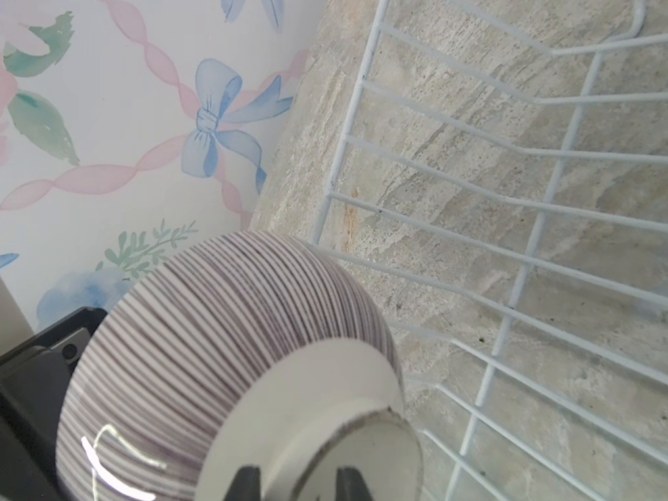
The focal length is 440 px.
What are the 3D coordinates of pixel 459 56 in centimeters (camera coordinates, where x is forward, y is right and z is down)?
(32.4, 8.8, -13.1)

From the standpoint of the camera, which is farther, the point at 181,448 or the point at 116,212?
the point at 116,212

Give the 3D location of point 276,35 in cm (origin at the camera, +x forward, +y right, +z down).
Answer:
(57.6, -7.9, -26.7)

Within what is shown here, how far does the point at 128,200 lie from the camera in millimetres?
546

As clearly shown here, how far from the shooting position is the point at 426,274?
309 millimetres

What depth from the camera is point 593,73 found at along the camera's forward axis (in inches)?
9.53

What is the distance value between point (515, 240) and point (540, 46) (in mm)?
106

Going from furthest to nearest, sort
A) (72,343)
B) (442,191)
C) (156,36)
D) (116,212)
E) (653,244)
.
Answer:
(116,212) → (156,36) → (442,191) → (653,244) → (72,343)

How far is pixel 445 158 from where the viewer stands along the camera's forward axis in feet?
1.038

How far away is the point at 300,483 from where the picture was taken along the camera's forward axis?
9.1 cm

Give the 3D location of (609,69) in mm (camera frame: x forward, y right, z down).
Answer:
(236, 139, -87)

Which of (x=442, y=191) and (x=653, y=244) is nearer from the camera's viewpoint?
(x=653, y=244)

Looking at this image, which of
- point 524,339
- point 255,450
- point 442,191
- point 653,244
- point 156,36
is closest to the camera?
point 255,450

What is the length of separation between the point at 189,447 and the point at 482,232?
0.733 ft

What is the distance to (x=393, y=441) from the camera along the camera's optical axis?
107 millimetres

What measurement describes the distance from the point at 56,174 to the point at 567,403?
1.764 feet

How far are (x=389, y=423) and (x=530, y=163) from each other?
0.204 m

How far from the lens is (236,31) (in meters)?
0.549

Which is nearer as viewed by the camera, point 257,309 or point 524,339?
point 257,309

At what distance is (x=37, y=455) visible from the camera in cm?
12.4

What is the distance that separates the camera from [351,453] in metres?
0.099

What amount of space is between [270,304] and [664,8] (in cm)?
23.8

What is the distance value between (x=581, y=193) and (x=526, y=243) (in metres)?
0.036
